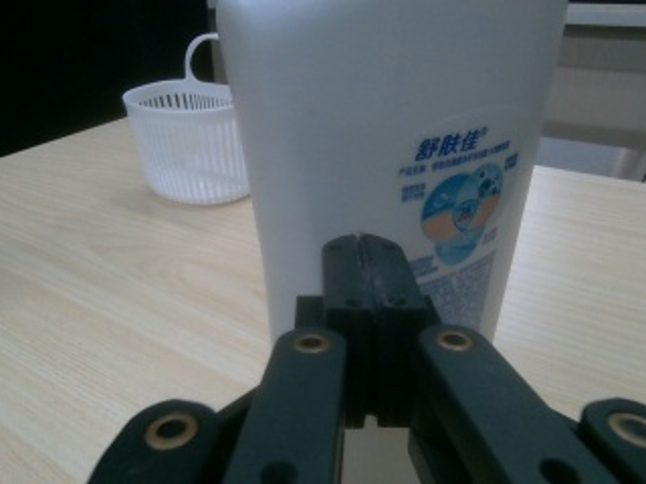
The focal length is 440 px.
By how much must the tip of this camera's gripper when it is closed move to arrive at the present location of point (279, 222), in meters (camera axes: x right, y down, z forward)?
(-0.020, -0.014, 0.012)

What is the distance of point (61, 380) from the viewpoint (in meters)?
0.250

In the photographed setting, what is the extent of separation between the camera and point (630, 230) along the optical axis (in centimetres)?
38.0

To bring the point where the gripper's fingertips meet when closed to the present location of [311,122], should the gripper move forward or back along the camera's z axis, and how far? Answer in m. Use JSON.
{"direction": "back", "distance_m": 0.018}

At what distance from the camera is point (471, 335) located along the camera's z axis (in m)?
0.075

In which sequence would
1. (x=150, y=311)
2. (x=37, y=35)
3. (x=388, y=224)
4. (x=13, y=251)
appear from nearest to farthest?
1. (x=388, y=224)
2. (x=150, y=311)
3. (x=13, y=251)
4. (x=37, y=35)

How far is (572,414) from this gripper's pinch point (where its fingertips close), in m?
0.190

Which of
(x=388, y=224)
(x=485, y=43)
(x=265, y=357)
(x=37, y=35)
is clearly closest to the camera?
(x=485, y=43)

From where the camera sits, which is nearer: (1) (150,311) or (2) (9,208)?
(1) (150,311)

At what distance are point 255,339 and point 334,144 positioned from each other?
0.204m

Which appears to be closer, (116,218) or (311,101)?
(311,101)

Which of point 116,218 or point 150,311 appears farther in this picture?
point 116,218

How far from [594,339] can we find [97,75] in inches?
53.33

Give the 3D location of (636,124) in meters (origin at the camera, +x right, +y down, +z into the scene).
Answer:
(1.004, -0.378, 1.404)

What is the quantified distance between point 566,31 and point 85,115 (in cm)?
146.5

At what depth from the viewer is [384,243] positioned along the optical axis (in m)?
0.108

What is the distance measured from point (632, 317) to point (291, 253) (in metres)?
0.272

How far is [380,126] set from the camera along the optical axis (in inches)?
3.65

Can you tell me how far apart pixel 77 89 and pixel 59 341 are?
3.725 feet

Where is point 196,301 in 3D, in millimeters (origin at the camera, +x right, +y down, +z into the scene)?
(-89, 42, 308)

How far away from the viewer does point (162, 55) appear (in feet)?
4.610

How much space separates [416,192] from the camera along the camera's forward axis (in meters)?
0.103

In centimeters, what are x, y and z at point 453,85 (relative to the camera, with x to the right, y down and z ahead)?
(2.7, -3.2, 9.0)

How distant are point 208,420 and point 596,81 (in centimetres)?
169.1

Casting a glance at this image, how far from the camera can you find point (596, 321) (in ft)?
0.942

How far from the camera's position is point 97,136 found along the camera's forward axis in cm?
60.3

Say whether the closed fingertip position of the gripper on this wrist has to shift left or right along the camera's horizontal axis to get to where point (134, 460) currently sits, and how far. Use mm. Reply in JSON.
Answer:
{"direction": "left", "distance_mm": 30}
